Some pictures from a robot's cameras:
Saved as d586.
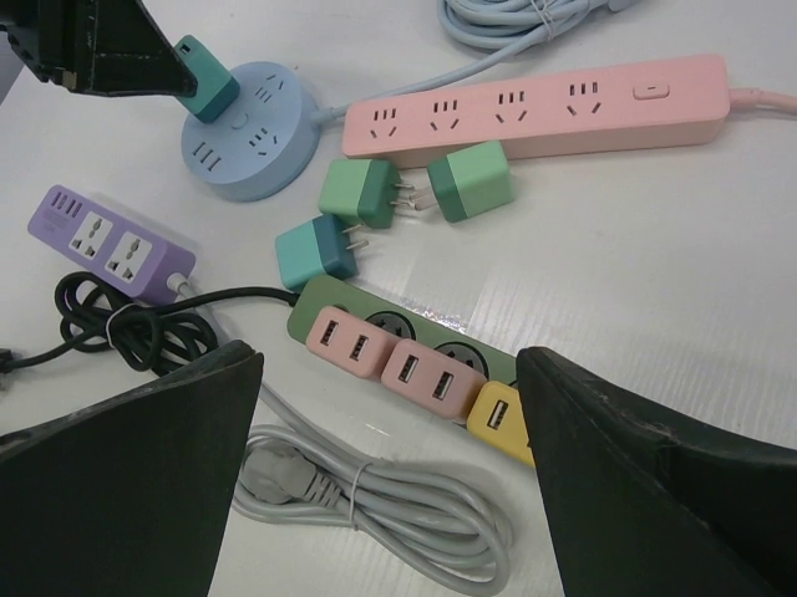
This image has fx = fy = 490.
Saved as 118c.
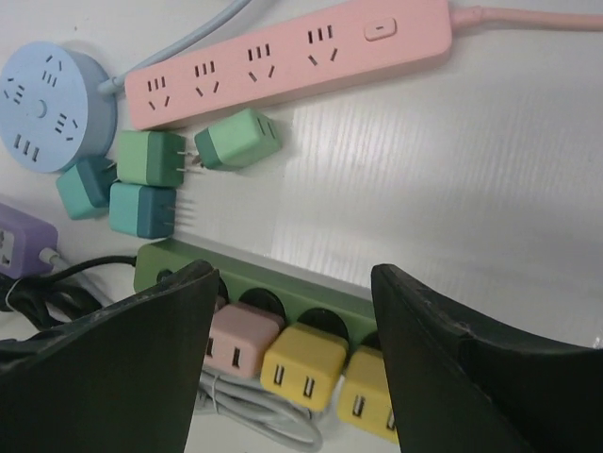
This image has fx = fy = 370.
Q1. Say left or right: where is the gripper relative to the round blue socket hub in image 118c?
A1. right

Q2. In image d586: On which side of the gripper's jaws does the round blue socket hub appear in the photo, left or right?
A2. left

